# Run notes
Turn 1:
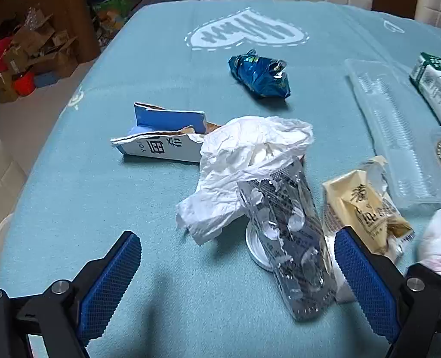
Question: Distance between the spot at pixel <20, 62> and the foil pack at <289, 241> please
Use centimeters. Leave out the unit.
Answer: 235.7

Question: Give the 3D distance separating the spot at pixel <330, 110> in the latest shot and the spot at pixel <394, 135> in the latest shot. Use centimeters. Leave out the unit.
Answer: 6.4

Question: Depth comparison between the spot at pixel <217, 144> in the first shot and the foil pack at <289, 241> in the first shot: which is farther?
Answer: spot at pixel <217, 144> in the first shot

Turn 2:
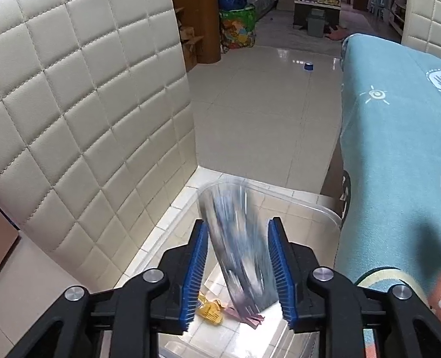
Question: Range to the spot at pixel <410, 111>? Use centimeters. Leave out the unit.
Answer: 26.1

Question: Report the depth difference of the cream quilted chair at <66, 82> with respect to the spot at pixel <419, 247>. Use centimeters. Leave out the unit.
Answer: 12.2

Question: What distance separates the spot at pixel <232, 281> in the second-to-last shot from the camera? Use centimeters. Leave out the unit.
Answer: 14.1

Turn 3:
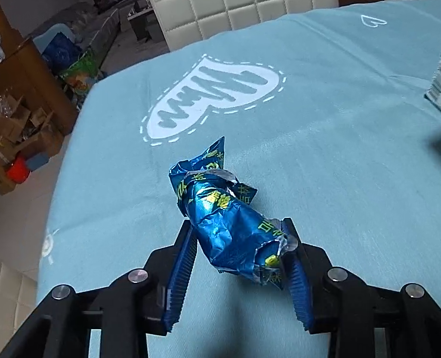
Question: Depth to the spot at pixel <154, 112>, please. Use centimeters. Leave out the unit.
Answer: 29.5

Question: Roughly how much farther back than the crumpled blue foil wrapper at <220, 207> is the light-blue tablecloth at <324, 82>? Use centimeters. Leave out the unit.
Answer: 14.2

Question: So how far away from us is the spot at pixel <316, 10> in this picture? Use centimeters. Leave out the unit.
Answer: 37.2

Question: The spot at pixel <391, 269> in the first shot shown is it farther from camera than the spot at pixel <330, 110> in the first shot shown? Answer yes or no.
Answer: No.

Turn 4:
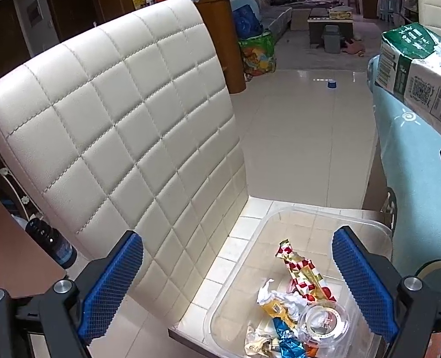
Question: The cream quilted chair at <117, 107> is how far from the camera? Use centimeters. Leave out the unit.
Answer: 31.2

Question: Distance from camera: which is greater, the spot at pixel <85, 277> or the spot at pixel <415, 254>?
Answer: spot at pixel <415, 254>

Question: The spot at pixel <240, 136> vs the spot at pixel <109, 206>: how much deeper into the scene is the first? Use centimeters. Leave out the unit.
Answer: 146.1

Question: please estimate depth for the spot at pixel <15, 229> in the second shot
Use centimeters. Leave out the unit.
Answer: 100.5

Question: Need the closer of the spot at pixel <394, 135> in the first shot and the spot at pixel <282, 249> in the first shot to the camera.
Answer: spot at pixel <282, 249> in the first shot

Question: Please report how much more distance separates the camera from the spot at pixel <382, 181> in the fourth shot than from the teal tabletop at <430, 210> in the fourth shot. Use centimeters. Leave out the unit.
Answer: 44.8

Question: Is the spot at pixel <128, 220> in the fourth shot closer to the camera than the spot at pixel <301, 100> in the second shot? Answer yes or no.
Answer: Yes.

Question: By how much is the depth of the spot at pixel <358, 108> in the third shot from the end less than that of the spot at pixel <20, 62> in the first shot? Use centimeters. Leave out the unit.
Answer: 121.9

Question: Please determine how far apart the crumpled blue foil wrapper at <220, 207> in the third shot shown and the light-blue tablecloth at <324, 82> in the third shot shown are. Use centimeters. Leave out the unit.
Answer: 21.1

